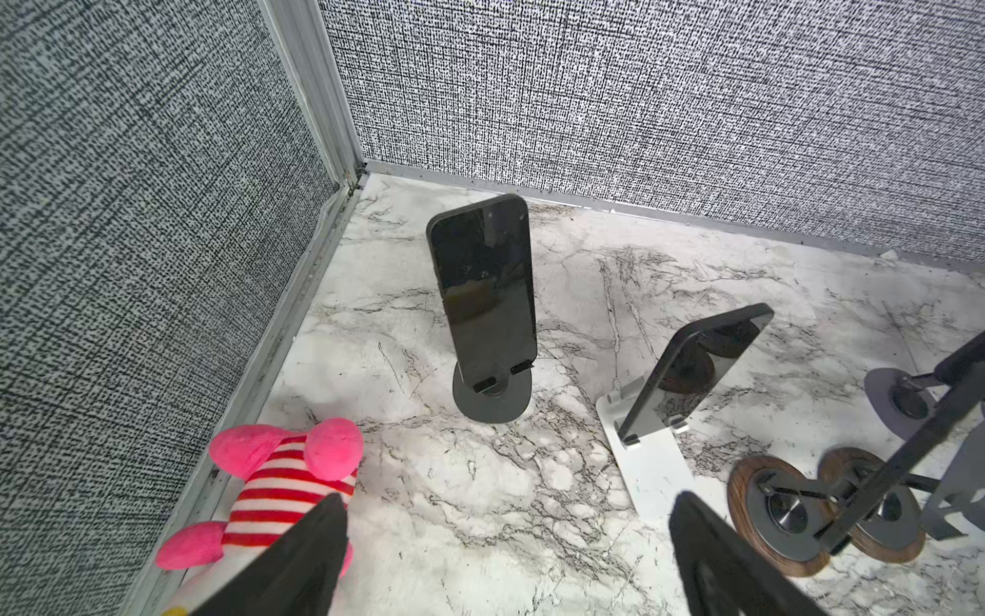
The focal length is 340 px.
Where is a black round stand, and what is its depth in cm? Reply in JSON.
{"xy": [497, 407], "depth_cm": 34.9}
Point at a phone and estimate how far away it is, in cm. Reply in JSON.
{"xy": [477, 236], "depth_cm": 22.8}
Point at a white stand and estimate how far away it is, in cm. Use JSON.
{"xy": [651, 463], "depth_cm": 33.1}
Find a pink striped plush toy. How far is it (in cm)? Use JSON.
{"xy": [292, 467], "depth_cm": 25.0}
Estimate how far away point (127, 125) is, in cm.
25.4
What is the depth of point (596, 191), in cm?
52.4
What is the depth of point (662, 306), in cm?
42.5
